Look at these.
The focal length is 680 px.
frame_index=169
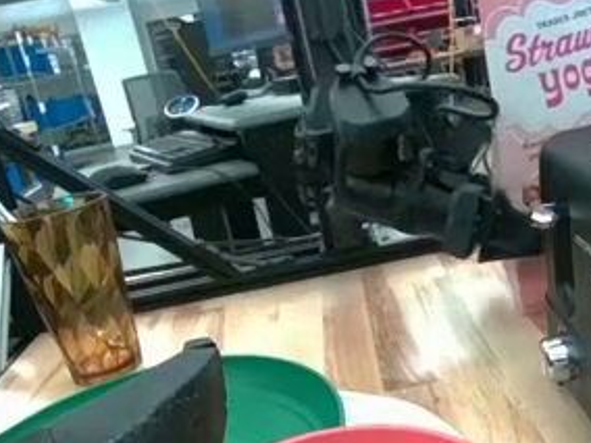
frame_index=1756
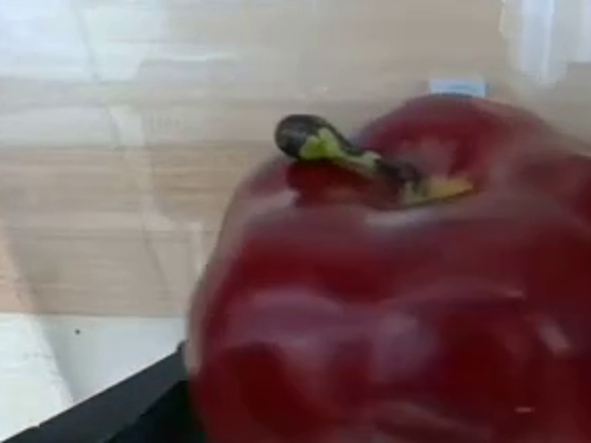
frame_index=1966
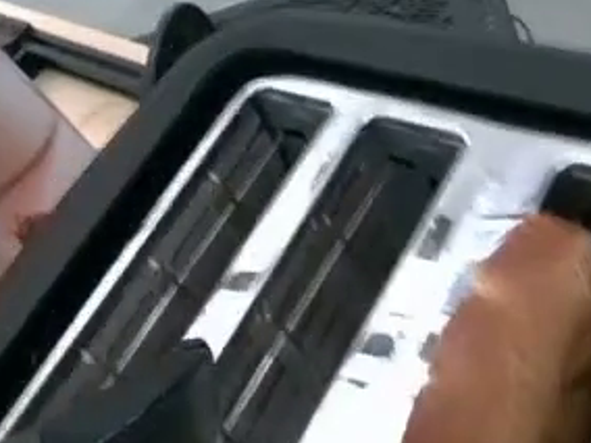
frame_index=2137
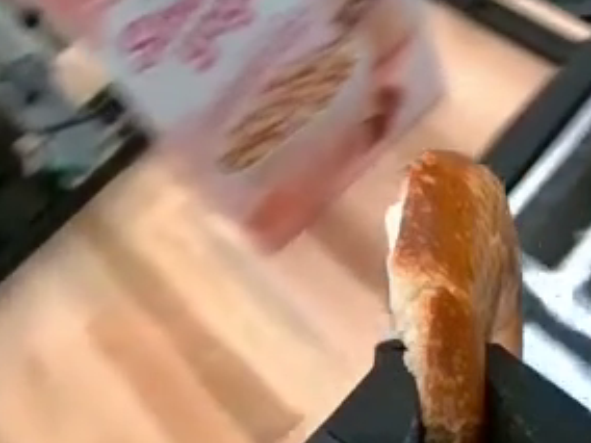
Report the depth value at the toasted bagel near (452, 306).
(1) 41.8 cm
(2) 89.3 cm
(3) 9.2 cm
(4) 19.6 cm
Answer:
3
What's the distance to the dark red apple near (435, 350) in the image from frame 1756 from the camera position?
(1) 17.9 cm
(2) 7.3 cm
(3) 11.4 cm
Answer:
2
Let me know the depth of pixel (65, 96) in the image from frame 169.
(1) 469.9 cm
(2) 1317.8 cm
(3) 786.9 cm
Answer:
1
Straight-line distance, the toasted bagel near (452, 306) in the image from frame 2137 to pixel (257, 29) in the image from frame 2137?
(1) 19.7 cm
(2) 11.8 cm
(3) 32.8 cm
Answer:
3
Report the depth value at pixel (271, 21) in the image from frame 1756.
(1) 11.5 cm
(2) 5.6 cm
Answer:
1
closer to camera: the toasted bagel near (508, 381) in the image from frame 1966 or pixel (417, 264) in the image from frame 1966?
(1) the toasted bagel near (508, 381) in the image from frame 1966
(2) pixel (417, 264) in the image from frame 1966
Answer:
1
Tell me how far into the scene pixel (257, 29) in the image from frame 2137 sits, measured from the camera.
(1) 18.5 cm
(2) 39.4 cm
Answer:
2
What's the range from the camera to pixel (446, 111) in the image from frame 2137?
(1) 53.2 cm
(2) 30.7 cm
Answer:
1
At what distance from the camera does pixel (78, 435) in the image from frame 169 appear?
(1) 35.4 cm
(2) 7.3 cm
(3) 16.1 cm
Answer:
2
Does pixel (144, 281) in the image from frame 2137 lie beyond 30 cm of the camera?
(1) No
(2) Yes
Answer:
2
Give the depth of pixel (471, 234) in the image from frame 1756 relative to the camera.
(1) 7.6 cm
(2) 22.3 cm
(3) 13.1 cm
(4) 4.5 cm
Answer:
1
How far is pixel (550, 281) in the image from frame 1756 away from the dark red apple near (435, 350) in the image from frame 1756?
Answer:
1.5 cm
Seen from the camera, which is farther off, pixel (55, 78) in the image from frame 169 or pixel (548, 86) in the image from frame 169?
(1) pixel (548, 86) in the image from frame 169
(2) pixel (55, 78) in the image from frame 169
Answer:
2
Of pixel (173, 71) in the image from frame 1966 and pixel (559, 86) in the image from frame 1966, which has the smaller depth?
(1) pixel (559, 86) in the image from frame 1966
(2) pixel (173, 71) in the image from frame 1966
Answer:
1
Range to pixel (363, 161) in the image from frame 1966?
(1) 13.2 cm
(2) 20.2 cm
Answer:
2
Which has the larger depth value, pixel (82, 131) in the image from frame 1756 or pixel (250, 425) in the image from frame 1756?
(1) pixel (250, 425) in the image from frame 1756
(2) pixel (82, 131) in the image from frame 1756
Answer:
2
